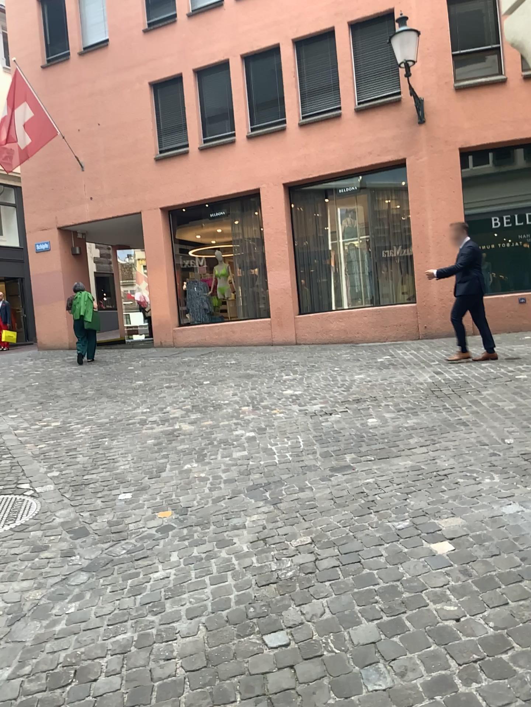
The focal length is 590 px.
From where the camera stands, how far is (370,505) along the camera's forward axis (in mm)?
3195

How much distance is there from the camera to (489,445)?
13.2 ft

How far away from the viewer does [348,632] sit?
212 cm

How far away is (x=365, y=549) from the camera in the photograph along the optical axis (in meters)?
2.68

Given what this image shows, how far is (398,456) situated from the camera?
4.06 m

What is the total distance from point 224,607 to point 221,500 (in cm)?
125

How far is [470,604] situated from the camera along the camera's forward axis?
217cm

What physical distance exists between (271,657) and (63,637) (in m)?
0.90

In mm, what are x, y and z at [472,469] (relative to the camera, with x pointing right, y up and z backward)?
(1251, -743, -3533)

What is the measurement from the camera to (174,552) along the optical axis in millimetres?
2980

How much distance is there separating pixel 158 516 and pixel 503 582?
199 cm

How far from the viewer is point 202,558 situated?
113 inches

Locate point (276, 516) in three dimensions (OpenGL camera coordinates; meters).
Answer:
(0.07, -0.94, -3.25)

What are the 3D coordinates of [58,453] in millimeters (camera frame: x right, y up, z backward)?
(-1745, -908, -4988)

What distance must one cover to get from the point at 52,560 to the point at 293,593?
55.0 inches

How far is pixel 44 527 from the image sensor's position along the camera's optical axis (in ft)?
11.5
